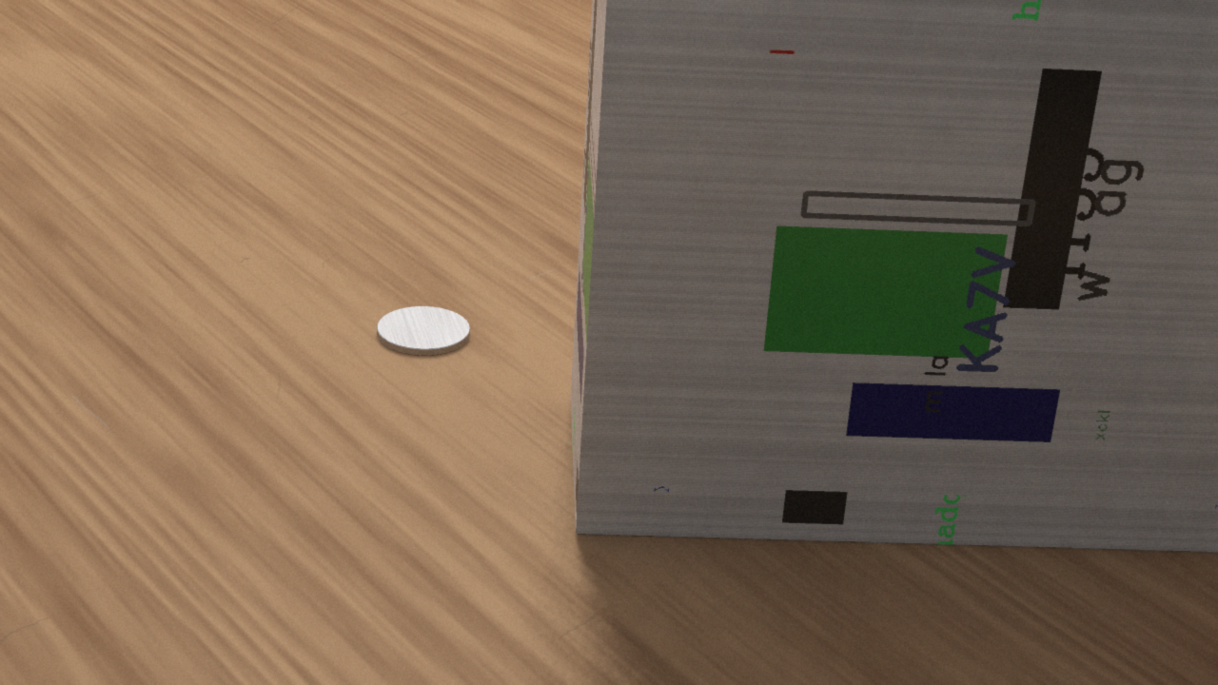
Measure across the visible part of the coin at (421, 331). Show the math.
Real size ≈ 2.3 cm
Edge pixels: (377, 331), (469, 331)
Size in the image = 469 - 377 = 92 px
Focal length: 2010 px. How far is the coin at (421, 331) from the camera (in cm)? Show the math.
Distance = focal length * real size / size in the image = 2010 * 2.3 / 92 = 50.2 cm
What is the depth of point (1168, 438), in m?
0.43
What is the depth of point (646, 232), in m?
0.40
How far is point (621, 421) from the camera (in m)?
0.42
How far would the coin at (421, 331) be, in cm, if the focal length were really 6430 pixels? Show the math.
Distance = focal length * real size / size in the image = 6430 * 2.3 / 92 = 160.7 cm
